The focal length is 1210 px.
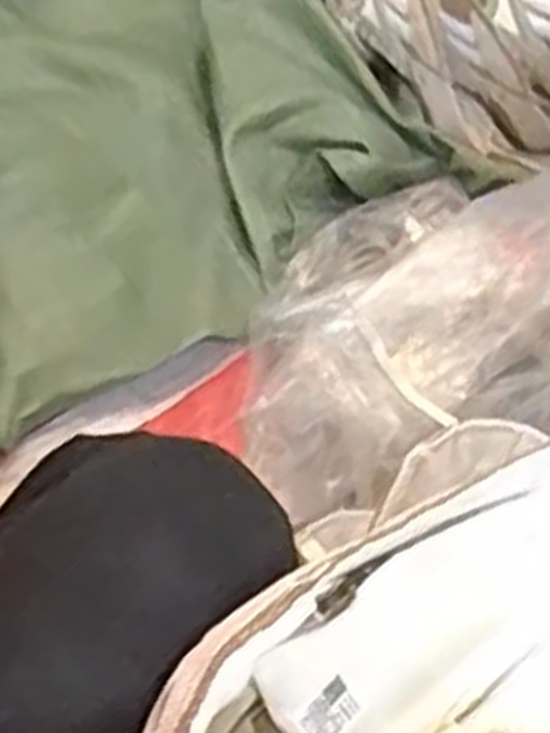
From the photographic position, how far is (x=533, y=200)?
91.3 centimetres

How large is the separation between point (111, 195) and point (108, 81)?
0.129 metres

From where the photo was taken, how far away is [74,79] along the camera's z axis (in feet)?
3.519

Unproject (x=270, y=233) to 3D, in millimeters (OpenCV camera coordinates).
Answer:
(-4, -109, 1000)

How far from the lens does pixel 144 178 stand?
103.0 cm

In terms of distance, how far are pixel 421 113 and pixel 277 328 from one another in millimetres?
260

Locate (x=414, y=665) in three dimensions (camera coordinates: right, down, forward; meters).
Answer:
(0.052, 0.111, 0.450)

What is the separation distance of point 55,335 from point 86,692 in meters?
0.575

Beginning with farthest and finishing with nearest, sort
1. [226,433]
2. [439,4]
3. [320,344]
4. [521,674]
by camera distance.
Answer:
[439,4] > [226,433] > [320,344] > [521,674]

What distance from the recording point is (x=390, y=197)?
0.996 metres

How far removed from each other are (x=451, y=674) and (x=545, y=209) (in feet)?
1.741

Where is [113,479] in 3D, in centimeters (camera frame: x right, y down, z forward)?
(-5.8, 4.0, 43.3)

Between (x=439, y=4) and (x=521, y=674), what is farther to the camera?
(x=439, y=4)

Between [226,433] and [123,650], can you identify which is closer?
[123,650]

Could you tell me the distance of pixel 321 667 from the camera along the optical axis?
432 millimetres

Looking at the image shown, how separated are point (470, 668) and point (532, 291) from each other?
47.0 cm

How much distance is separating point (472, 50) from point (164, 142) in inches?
10.77

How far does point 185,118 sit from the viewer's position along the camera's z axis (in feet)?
3.499

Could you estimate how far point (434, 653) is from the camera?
450 mm

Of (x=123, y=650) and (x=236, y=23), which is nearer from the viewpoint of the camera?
(x=123, y=650)

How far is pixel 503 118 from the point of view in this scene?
1086 mm

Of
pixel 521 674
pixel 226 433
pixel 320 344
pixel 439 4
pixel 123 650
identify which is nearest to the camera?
pixel 123 650

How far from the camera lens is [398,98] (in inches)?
41.89
